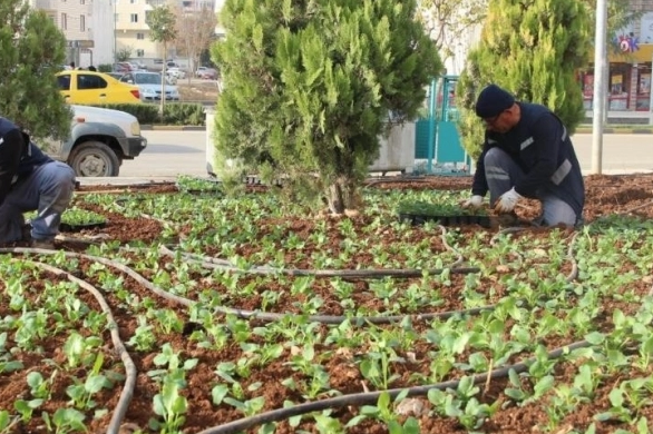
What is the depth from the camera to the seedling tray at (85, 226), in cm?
750.0
